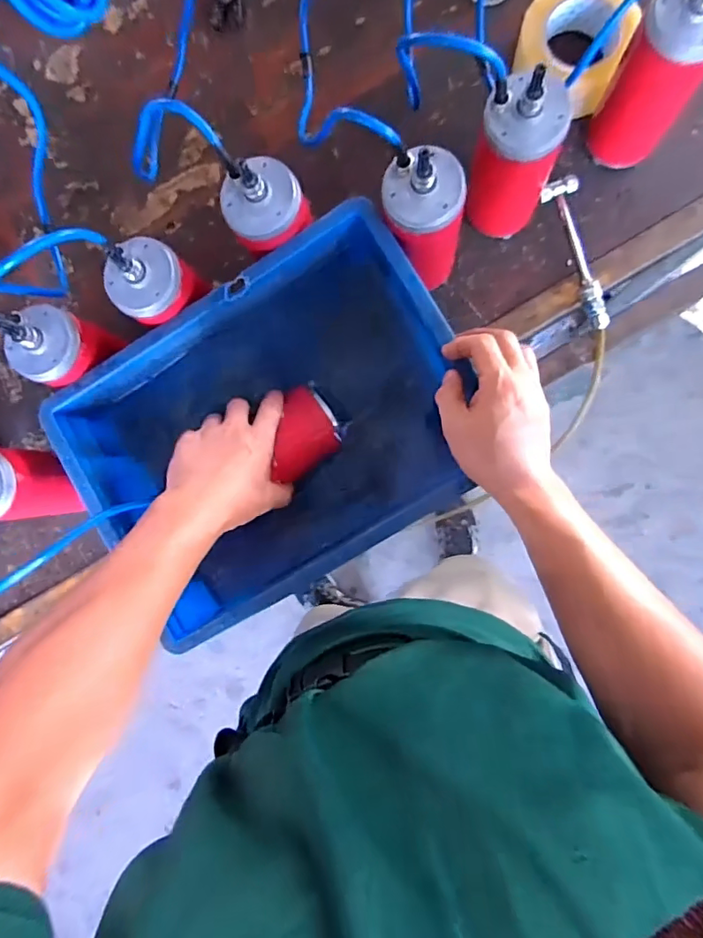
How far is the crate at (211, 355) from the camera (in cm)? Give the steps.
Opposite edges: (86, 508), (435, 299)
Physical span ≈ 44.2 cm
Span in the image = √((435 − 86)² + (508 − 299)²) = 407 px
Focal length ≈ 520 px
Depth = focal length × physical span / span in the image = 520 × 44.2 / 407 = 56.5 cm
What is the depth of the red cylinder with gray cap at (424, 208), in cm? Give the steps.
Opposite edges: (448, 151), (426, 287)
Physical span ≈ 14.3 cm
Span in the image = √((448 − 426)² + (287 − 151)²) = 138 px
Depth = focal length × physical span / span in the image = 520 × 14.3 / 138 = 53.9 cm
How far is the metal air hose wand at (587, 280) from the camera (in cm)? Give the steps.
Opposite edges: (560, 179), (595, 331)
Physical span ≈ 17.9 cm
Span in the image = √((595 − 560)² + (331 − 179)²) = 156 px
Depth = focal length × physical span / span in the image = 520 × 17.9 / 156 = 59.7 cm
